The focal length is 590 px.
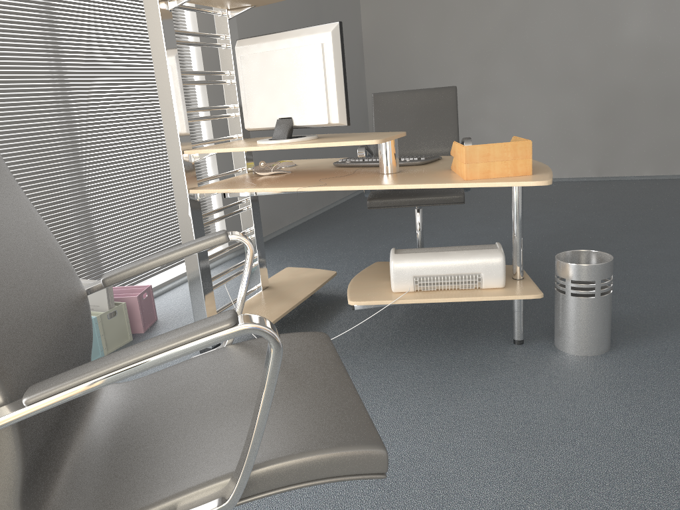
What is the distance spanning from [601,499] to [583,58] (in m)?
5.26

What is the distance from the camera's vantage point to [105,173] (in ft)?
10.5

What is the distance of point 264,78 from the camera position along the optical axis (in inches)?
92.6

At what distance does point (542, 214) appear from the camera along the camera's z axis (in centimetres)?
471

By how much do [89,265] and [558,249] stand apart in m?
2.77

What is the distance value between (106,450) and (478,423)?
123cm

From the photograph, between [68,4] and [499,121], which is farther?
[499,121]

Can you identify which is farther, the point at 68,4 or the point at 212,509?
the point at 68,4

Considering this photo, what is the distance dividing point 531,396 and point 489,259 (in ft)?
1.68

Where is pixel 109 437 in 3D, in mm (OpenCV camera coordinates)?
(-408, 324, 1044)

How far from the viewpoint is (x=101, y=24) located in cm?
316

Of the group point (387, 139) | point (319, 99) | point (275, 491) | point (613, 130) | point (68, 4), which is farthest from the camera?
point (613, 130)

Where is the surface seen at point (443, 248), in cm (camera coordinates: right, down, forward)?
(41, -3, 232)

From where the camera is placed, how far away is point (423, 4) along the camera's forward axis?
6.20 m

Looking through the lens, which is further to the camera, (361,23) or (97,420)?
(361,23)

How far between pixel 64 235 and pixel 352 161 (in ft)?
4.95

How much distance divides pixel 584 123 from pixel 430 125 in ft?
10.8

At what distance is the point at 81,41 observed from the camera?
120 inches

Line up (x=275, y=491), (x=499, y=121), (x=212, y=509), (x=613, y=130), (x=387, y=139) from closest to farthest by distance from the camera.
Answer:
(x=212, y=509), (x=275, y=491), (x=387, y=139), (x=613, y=130), (x=499, y=121)

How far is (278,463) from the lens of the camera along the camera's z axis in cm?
85

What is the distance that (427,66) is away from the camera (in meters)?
6.35

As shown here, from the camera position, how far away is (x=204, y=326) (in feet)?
2.41

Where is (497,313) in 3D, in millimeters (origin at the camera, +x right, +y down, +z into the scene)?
(739, 273, 2769)
